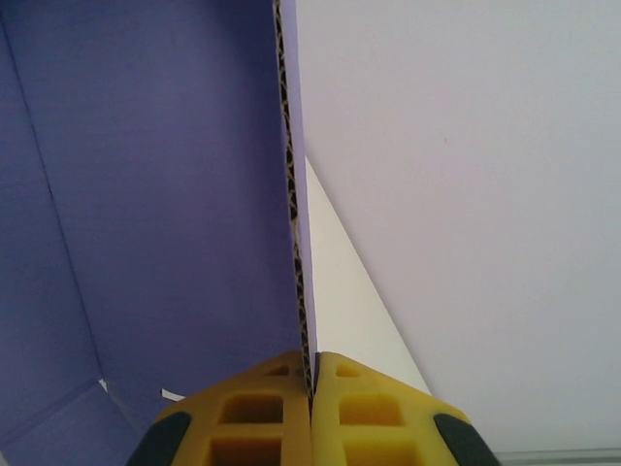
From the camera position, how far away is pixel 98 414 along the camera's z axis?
0.177 metres

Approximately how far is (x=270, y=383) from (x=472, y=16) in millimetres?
447

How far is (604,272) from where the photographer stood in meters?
0.443

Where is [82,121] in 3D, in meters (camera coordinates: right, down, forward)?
(-0.086, -0.041, 0.140)

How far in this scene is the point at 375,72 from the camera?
0.455 metres

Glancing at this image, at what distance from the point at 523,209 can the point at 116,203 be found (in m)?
0.446

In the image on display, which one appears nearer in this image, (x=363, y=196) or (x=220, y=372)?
(x=220, y=372)

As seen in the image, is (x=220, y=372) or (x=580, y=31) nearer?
(x=220, y=372)

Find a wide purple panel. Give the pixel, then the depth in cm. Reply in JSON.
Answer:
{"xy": [155, 195], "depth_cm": 14.0}

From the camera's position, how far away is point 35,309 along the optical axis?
0.523ft

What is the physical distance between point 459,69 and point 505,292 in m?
0.290

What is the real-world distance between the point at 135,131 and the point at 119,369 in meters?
0.110

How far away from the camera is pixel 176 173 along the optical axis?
134 millimetres

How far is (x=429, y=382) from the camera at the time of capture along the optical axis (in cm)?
61.4

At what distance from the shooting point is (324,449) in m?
0.055

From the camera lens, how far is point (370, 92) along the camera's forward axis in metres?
0.467

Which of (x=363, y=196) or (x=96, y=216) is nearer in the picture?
(x=96, y=216)

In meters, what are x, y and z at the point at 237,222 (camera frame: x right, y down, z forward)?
(-0.026, -0.003, 0.131)
